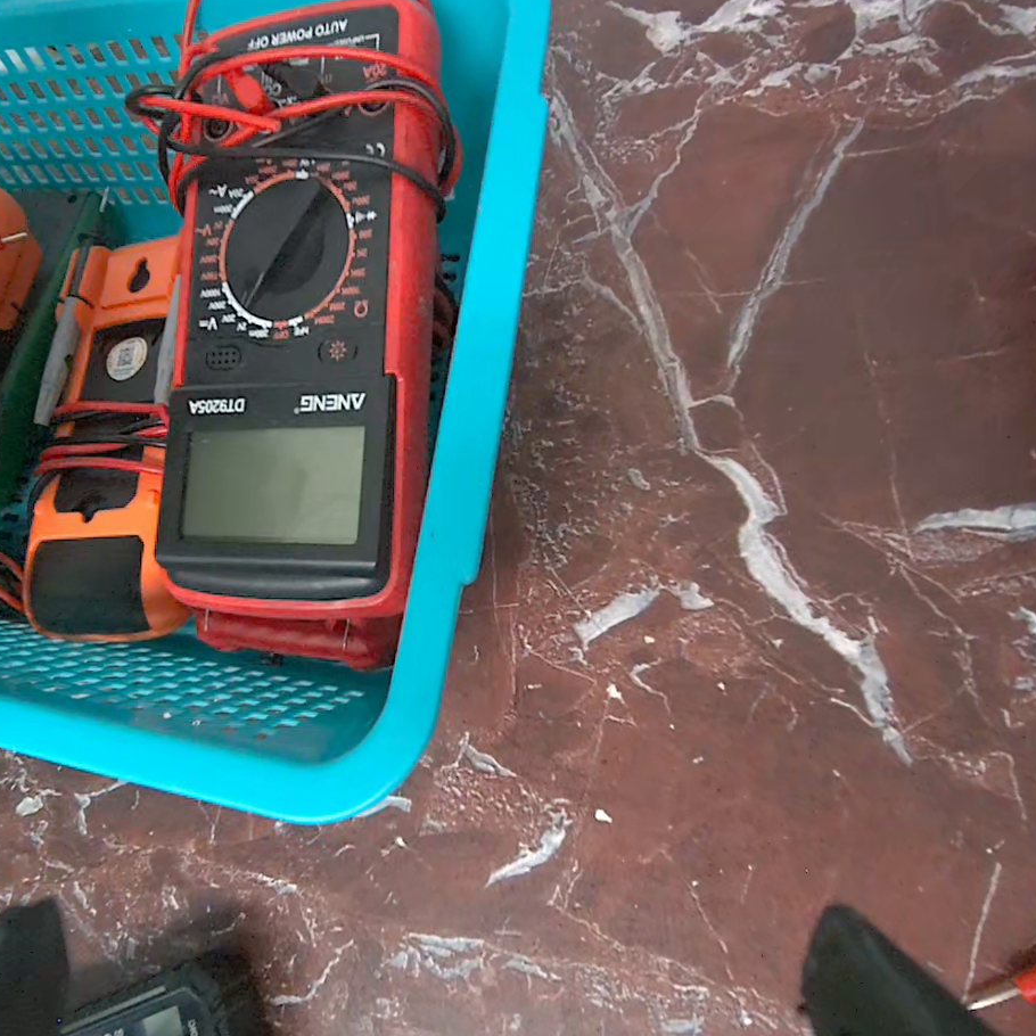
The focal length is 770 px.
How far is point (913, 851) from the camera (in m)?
0.24
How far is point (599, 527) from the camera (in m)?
0.30
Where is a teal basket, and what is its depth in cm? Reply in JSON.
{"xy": [2, 73], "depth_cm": 33.9}
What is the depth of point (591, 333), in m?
0.32
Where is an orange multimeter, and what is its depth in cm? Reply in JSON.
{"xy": [93, 581], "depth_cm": 29.7}
